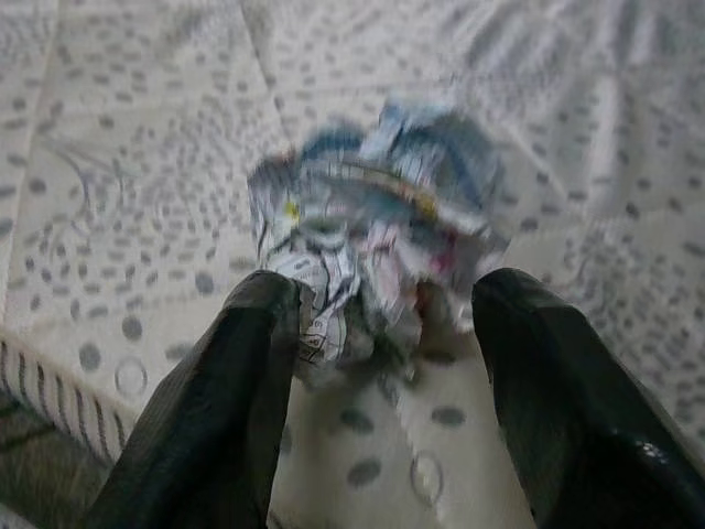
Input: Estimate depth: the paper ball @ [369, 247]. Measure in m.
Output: 0.120 meters
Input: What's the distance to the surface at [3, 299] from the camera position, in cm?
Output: 12.7 centimeters
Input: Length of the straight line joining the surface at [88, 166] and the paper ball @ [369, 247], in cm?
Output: 11.4 centimeters
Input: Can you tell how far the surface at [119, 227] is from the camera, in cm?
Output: 14.6 centimeters
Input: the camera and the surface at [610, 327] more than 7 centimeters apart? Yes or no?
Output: yes
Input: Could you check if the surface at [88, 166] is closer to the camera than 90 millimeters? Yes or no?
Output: no
